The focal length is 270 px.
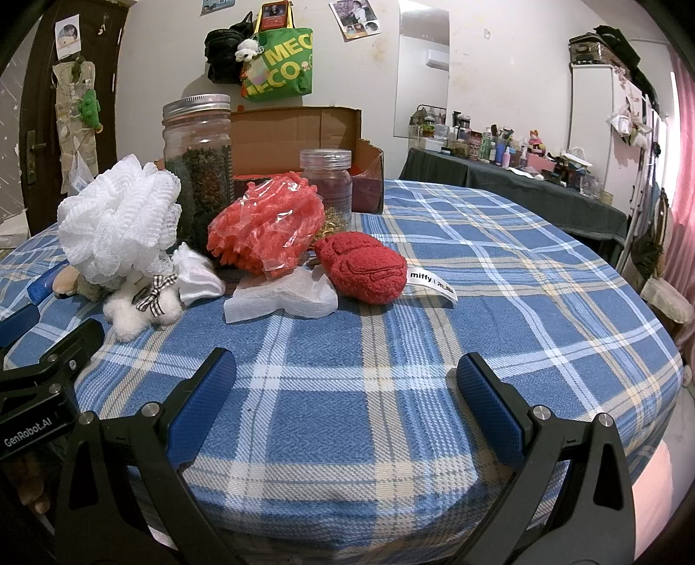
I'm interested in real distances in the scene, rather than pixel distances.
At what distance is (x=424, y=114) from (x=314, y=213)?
141.9cm

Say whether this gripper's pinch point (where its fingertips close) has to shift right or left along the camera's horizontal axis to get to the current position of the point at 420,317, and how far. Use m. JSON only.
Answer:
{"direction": "right", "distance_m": 0.041}

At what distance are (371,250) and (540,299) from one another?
0.13 m

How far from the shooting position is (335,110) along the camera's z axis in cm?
45.0

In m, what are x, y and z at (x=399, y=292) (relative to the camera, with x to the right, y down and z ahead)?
(0.030, 0.008, 0.144)

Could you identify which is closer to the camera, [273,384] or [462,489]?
[462,489]

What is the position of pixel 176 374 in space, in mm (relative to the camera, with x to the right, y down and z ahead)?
(-76, 44, 98)

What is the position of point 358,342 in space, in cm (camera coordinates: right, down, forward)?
(0.6, 3.1, 12.6)

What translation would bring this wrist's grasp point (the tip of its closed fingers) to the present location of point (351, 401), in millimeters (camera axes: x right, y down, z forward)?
(1, 12, -33)

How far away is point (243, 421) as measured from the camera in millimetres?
84

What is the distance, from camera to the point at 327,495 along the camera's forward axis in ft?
0.20

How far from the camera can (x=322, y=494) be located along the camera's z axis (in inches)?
2.45

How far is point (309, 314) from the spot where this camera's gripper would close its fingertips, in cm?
2.8

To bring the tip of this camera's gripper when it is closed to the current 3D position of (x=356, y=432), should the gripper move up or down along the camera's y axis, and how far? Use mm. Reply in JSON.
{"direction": "down", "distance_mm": 19}

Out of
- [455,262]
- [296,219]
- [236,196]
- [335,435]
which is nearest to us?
[335,435]

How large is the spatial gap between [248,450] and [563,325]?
19.1cm

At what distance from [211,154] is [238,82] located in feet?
4.22

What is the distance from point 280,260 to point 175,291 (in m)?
0.07

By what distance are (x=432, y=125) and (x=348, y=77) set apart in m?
0.52

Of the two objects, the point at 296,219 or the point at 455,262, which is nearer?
the point at 296,219

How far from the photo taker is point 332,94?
3.788ft

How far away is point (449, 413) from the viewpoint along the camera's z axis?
0.09 meters

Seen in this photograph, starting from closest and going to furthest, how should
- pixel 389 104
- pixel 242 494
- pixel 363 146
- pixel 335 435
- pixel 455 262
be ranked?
1. pixel 242 494
2. pixel 335 435
3. pixel 455 262
4. pixel 363 146
5. pixel 389 104

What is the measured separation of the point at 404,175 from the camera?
1.39m

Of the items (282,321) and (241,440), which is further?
(282,321)

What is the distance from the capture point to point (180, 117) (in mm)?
137

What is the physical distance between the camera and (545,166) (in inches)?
42.32
